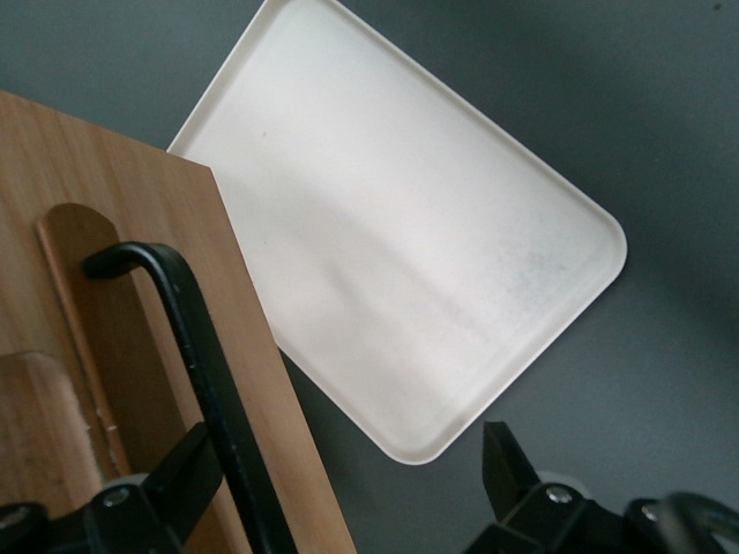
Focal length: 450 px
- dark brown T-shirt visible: N
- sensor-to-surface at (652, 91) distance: 32.8 cm
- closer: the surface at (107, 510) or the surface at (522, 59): the surface at (107, 510)
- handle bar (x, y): (191, 335)
